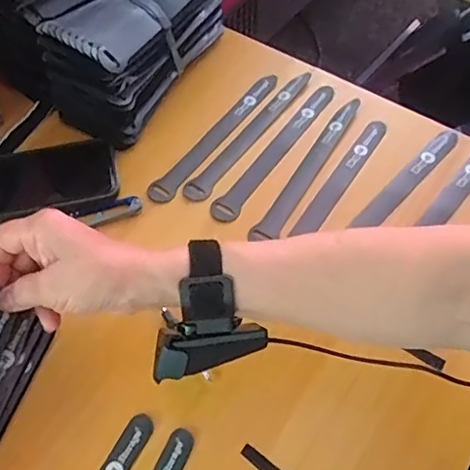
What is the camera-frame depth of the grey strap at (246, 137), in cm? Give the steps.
Opposite edges: (186, 198), (311, 75)
Actual size across the line of sight ≈ 17.8 cm
Size in pixels = √((311 - 186)² + (198 - 75)²) = 175 px
Focal length ≈ 540 px
Distance from the camera = focal length × actual size / size in pixels = 540 × 17.8 / 175 = 54.9 cm
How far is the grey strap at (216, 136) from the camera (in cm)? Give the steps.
Opposite edges: (275, 77), (151, 202)
Actual size across the line of sight ≈ 17.9 cm
Size in pixels = √((275 - 151)² + (202 - 77)²) = 176 px
Distance from the camera = focal length × actual size / size in pixels = 540 × 17.9 / 176 = 54.9 cm
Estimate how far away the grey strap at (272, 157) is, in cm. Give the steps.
Opposite edges: (334, 90), (215, 220)
Actual size across the line of sight ≈ 17.4 cm
Size in pixels = √((334 - 215)² + (220 - 90)²) = 176 px
Distance from the camera = focal length × actual size / size in pixels = 540 × 17.4 / 176 = 53.4 cm
